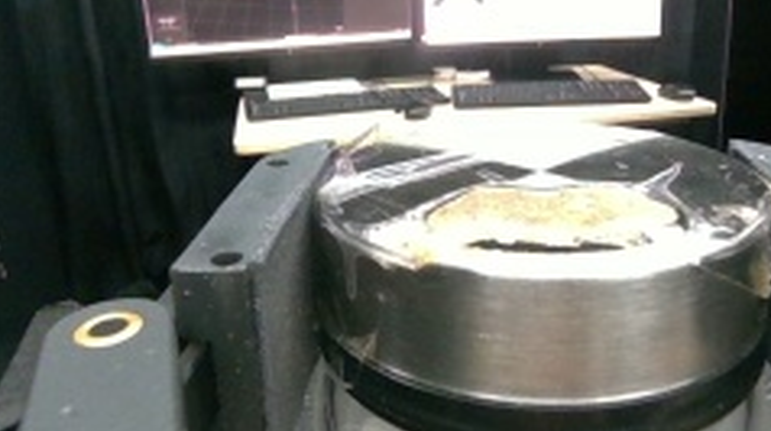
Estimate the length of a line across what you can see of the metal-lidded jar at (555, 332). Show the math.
True span ≈ 5.0 cm
Endpoints: (325, 332), (762, 332)
Span in the image = 762 - 325 = 437 px
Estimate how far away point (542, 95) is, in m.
1.612
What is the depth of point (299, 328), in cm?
8.3
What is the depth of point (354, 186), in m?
0.089
